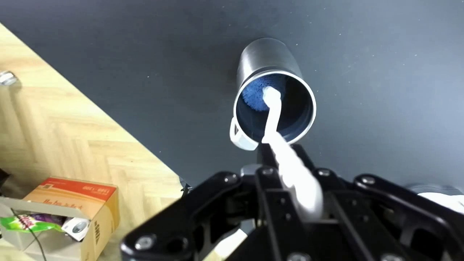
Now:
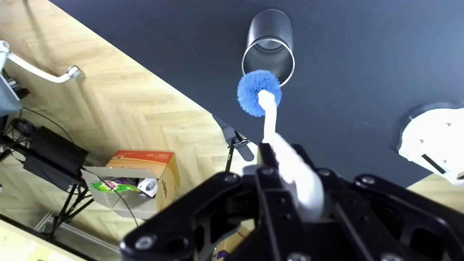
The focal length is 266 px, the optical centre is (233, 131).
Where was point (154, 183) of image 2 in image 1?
[85, 224]
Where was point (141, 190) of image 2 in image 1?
[66, 231]
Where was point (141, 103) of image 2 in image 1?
[86, 127]
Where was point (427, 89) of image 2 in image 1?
[419, 168]
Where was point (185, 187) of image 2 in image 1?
[124, 230]
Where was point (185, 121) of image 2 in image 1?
[136, 154]
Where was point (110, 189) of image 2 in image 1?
[24, 227]
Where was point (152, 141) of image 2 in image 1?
[93, 172]
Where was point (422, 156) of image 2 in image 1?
hidden
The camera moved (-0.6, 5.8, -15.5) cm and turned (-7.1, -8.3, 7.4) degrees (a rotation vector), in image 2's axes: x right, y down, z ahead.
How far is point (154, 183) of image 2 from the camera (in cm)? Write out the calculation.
Match in image 1: (85, 224)
Lens distortion: small
Without the rotation = (85, 224) rotated by (7.1, 8.3, -7.4) degrees = (146, 198)
Parallax in y = 198 − 183 = 15 px
Pixels from centre = 198 − 131 = 67 px
Depth = (focal length × move down − pixels from centre × move ahead) ÷ parallax = (266 × 5.8 − 67 × (-15.5)) ÷ 15 = (1542.8 − (-1038.5)) ÷ 15 = 2581.3 ÷ 15 = 172.1 cm
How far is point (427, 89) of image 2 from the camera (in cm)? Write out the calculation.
Match in image 1: (419, 168)
Lens distortion: small
Without the rotation = (419, 168) rotated by (7.1, 8.3, -7.4) degrees = (484, 108)
Parallax in x = 484 − 427 = 57 px
Pixels from centre = 484 − 233 = 251 px
Depth = (focal length × move right − pixels from centre × move ahead) ÷ parallax = (266 × (-0.6) − 251 × (-15.5)) ÷ 57 = (-159.6 − (-3890.5)) ÷ 57 = 3730.9 ÷ 57 = 65.5 cm
